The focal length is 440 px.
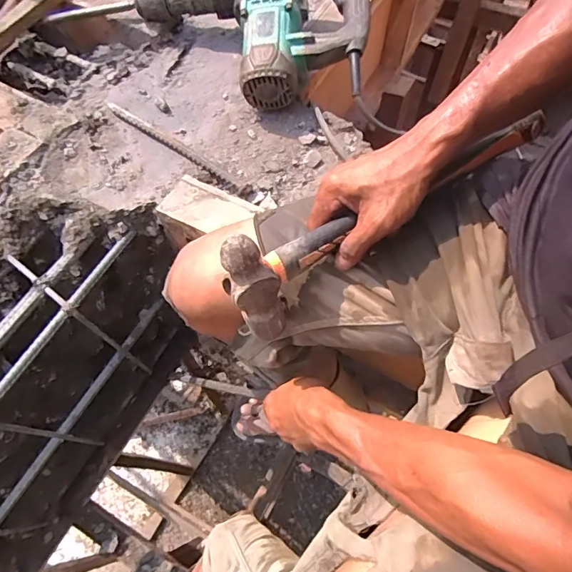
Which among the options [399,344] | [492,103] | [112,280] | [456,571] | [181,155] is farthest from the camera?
[112,280]

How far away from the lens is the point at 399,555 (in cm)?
35.1

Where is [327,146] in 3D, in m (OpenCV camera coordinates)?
(0.060, -0.203, 0.642)

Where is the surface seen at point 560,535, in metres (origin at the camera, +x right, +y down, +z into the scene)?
(0.157, 0.143, 0.252)

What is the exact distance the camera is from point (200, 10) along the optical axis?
0.706 metres

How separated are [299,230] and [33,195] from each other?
388 mm

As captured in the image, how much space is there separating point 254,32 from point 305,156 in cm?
18.2

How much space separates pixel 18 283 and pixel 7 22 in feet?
1.434

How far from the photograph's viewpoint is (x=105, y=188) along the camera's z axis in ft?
1.974

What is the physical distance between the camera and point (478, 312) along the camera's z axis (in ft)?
1.255

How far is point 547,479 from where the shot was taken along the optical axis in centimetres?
29.2

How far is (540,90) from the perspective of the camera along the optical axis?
14.38 inches

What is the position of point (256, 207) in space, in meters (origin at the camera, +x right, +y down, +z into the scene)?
(-0.039, -0.103, 0.575)

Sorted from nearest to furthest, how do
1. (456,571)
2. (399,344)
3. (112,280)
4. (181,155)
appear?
(456,571)
(399,344)
(181,155)
(112,280)

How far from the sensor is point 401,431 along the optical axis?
1.211 feet

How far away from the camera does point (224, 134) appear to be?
653 mm

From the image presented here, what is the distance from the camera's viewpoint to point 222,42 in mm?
736

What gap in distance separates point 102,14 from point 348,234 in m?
0.629

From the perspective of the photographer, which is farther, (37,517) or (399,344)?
(37,517)

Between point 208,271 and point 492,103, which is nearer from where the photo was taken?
point 492,103

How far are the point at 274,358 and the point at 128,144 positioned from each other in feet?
1.256

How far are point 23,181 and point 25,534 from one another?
1.790ft

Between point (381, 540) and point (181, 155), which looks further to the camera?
point (181, 155)
